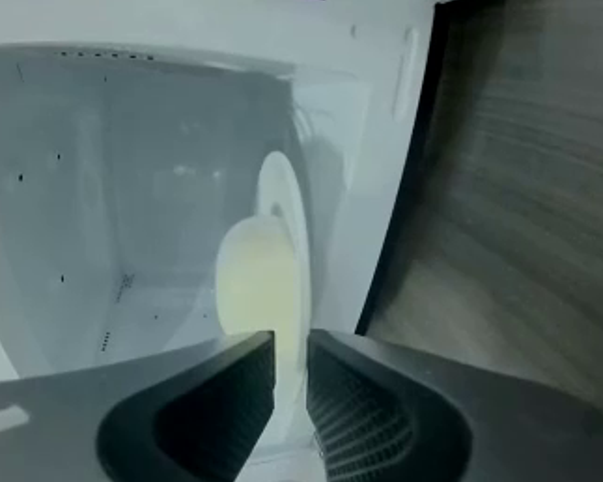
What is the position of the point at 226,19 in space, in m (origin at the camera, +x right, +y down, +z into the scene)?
(-0.025, -0.074, 0.076)

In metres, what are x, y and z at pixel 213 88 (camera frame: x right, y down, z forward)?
(-0.104, -0.177, 0.290)

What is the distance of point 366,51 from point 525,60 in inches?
2.46

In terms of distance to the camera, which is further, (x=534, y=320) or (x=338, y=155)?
(x=338, y=155)

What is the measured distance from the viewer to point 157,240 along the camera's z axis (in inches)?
14.51

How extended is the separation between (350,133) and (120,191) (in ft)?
1.044

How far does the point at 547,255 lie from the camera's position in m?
0.082

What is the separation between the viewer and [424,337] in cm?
14.0

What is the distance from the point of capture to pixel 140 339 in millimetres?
309

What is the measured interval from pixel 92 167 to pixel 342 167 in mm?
291

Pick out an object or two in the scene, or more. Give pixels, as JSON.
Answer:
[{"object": "dish", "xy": [262, 266]}]

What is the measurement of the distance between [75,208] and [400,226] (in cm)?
30.9

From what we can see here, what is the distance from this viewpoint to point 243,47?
8.3 centimetres

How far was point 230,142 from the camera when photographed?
334 millimetres

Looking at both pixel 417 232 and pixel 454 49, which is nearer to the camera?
pixel 454 49

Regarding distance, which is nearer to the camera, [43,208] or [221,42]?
[221,42]

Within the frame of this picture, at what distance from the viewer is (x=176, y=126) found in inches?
11.94

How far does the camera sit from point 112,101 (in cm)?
25.4
